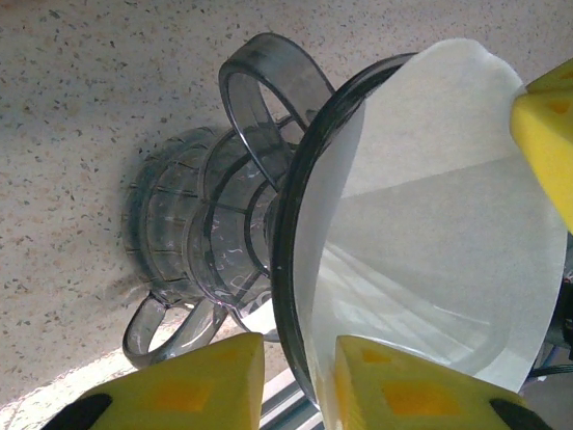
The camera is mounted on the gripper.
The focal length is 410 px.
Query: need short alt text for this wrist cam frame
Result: A white paper filter sits in a clear dripper on a speckled surface, with yellow gripper fingers close by.
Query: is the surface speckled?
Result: Yes, the surface has small dark and brownish specks all over it.
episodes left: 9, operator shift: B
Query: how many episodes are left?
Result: 9 episodes
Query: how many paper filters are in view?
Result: There is one paper filter.
Query: Is the spot at pixel (199, 8) more in the foreground than the white filter at (449, 219)?
Result: No
